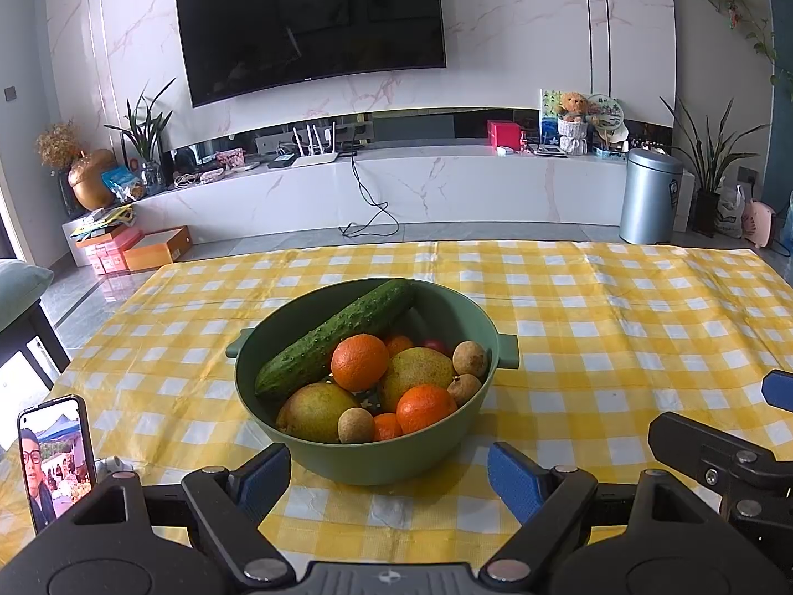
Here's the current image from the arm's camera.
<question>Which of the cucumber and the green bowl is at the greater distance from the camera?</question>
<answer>the green bowl</answer>
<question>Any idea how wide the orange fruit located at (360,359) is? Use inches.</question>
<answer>1.7 inches</answer>
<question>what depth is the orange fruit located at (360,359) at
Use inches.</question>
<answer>11.9 inches</answer>
